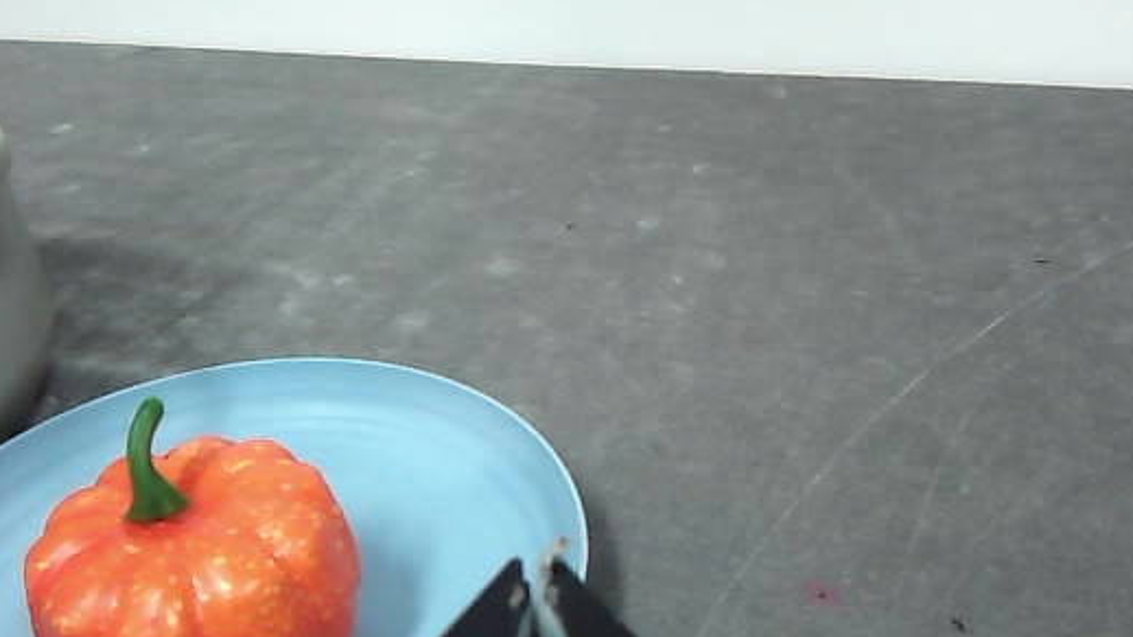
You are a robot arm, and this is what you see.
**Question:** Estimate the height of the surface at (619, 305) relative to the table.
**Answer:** Around 0.0 cm.

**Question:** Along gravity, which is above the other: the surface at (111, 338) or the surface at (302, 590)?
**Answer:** The surface at (302, 590).

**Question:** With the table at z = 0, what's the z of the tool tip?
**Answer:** Around 11.9 cm.

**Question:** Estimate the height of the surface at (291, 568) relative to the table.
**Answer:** Around 5.0 cm.

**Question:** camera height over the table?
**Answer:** Around 21.6 cm.

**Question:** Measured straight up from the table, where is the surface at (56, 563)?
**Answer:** Around 5.5 cm.

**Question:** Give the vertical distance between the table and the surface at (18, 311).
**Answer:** Around 5.7 cm.

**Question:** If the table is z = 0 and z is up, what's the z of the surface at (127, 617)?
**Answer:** Around 5.3 cm.

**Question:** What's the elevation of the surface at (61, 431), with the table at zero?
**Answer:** Around 2.4 cm.

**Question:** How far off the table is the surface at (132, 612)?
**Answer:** Around 5.4 cm.

